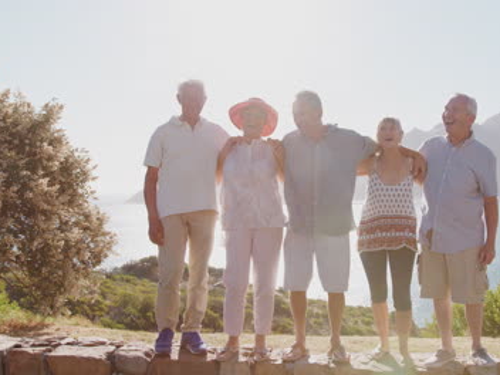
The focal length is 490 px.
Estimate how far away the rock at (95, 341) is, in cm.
509.4
